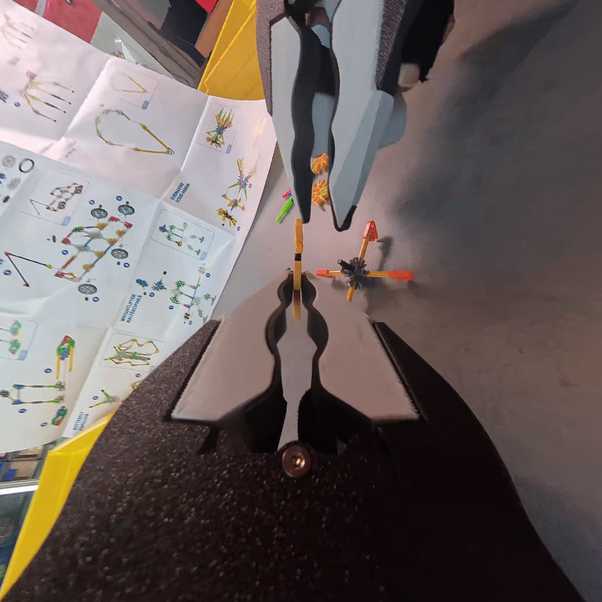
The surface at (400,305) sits 16.2 centimetres from the camera.
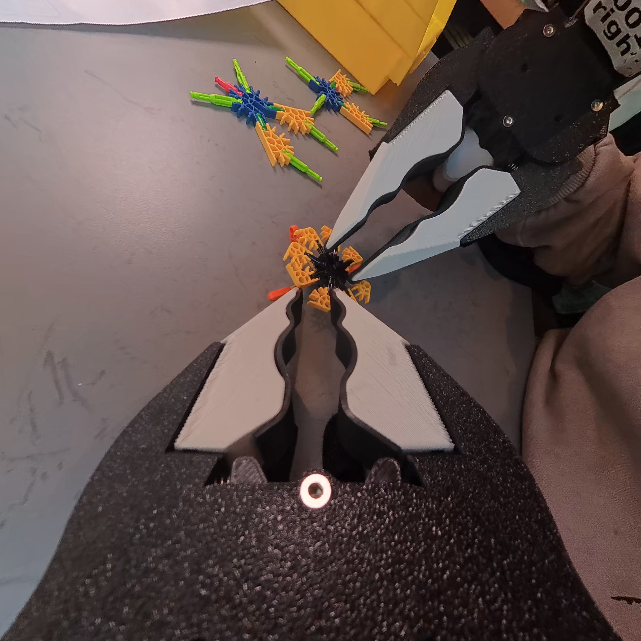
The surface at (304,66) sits 27.8 centimetres from the camera.
